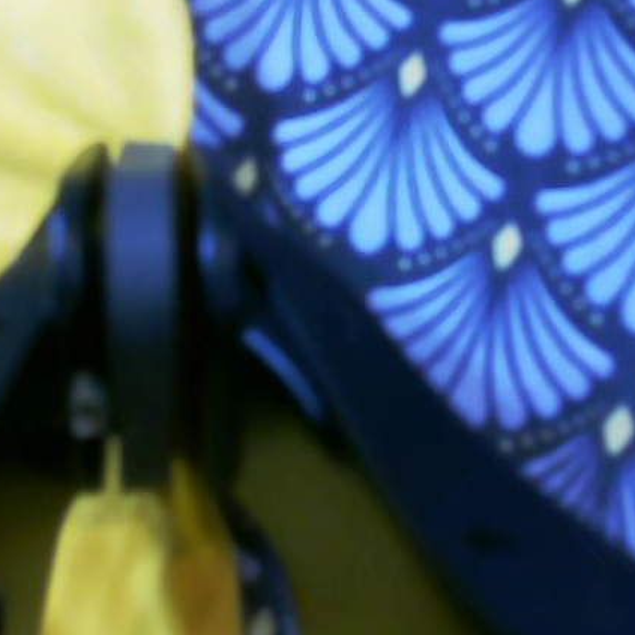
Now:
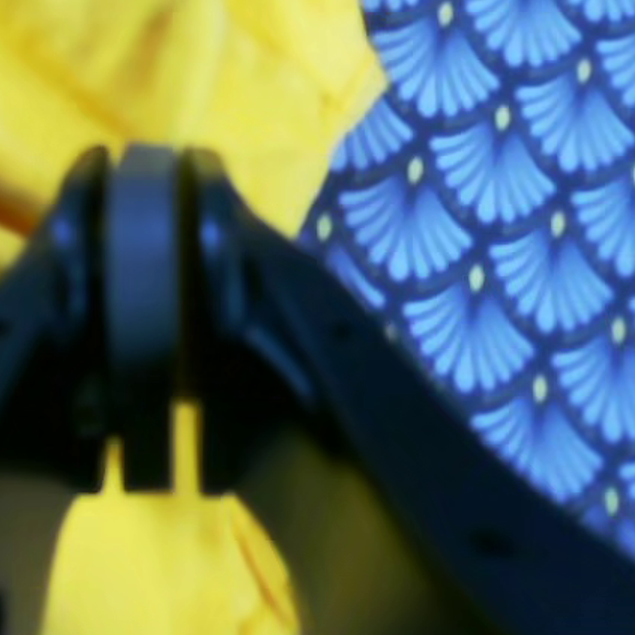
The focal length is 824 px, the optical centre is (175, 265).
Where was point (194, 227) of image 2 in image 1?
on the gripper
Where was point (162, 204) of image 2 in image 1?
on the gripper
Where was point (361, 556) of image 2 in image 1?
on the gripper
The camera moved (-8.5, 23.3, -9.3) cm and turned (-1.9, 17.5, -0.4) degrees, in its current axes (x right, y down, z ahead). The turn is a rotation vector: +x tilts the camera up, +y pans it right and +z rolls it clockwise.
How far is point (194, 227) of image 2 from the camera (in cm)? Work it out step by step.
In image 1: it moves with the camera, so can't triangulate
Depth ≈ 9.8 cm
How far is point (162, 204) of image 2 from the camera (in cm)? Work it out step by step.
In image 1: it moves with the camera, so can't triangulate
Depth ≈ 9.6 cm
